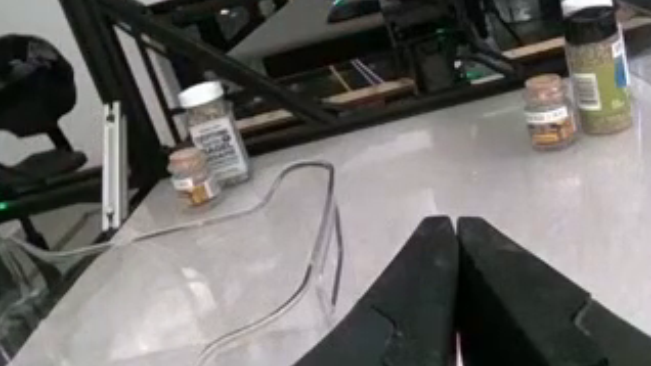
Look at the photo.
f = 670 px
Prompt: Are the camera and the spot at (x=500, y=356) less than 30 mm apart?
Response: No.

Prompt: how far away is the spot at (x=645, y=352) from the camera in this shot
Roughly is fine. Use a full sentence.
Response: The depth at the spot at (x=645, y=352) is 60 mm.

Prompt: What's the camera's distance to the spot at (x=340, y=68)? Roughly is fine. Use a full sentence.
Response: The spot at (x=340, y=68) is at a depth of 1131 mm.

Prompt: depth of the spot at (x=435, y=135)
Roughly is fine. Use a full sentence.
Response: The z-distance from the camera to the spot at (x=435, y=135) is 657 mm.

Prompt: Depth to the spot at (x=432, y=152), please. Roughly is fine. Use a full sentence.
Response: The estimated depth of the spot at (x=432, y=152) from the camera is 620 mm.

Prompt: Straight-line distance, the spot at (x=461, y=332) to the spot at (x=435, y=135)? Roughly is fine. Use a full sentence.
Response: The direct distance between the spot at (x=461, y=332) and the spot at (x=435, y=135) works out to 581 mm.

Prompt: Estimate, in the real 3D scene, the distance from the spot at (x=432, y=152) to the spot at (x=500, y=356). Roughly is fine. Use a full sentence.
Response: The distance separating the spot at (x=432, y=152) and the spot at (x=500, y=356) is roughly 554 mm.

